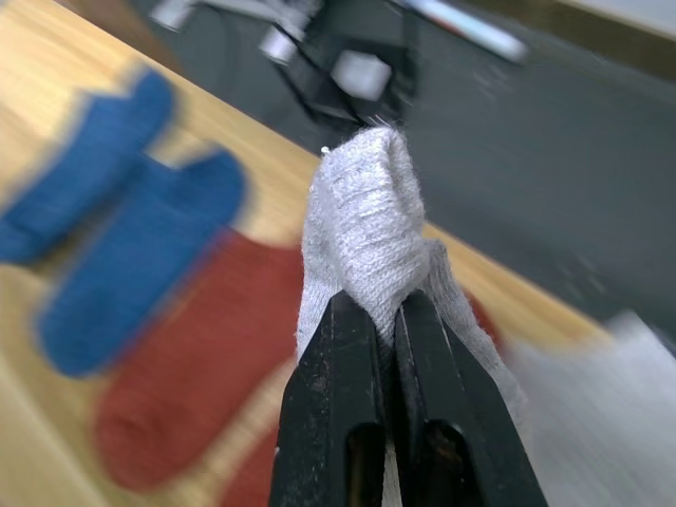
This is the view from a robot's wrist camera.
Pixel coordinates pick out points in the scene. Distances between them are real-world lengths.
The spot at pixel (620, 434) to the spot at pixel (413, 205), how far?

6.4 in.

How far is the spot at pixel (109, 411) from where the picture was taken?

9.4 in.

How far is the spot at pixel (620, 434) from where the picture was taken?

6.9 in.

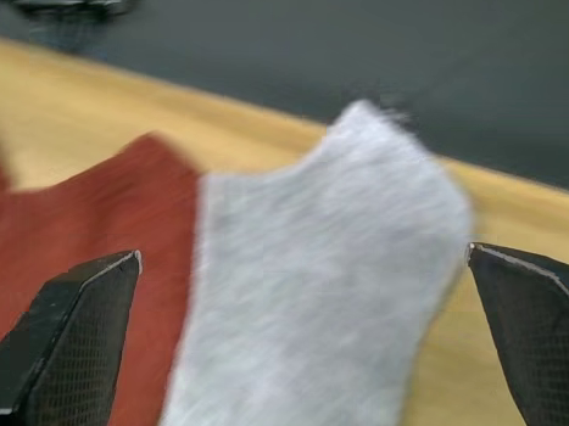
The spot at pixel (300, 141) to the spot at pixel (205, 206), how far?

1.7 in.

How far is the spot at pixel (205, 206) from where the picture was taken?

6.8 in.

How far is the spot at pixel (306, 185) from where the picture was taken?

6.8 in.

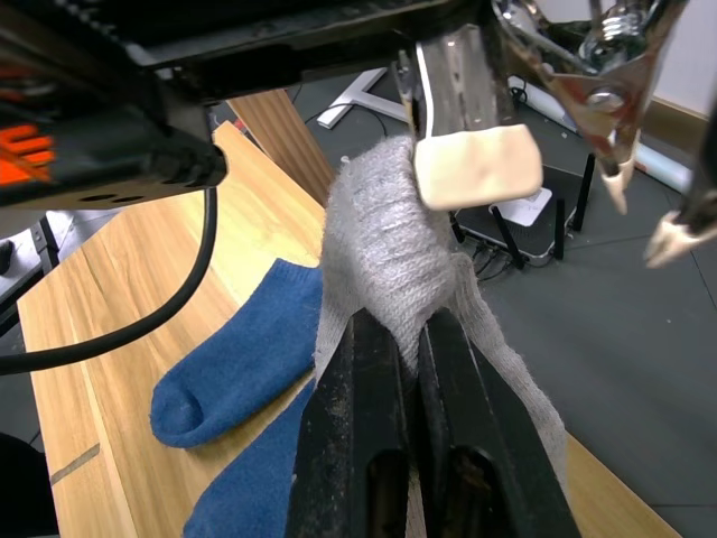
The spot at pixel (272, 313) to the spot at pixel (74, 194), how far?

9.7 in.

How far is the spot at pixel (273, 337) from where the picture was taken?

12.0 in.

How far is the spot at pixel (167, 117) from where the picture was taken?

3.3 in.

